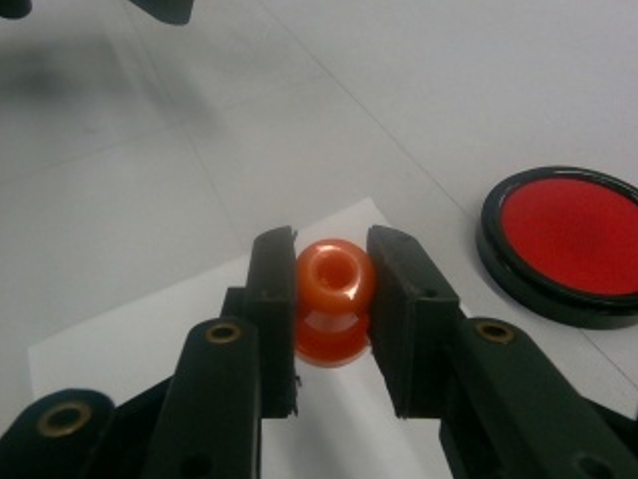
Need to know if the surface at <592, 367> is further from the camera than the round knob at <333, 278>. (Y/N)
Y.
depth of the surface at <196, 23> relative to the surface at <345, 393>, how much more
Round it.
6 inches, approximately.
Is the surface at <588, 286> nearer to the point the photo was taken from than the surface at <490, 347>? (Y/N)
N.
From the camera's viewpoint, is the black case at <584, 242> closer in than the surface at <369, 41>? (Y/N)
Y.
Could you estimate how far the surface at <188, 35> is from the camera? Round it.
That's 12 inches.
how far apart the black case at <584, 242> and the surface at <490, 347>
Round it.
About 5 inches apart.
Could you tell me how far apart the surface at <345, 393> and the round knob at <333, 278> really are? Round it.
Straight line: 3 inches.
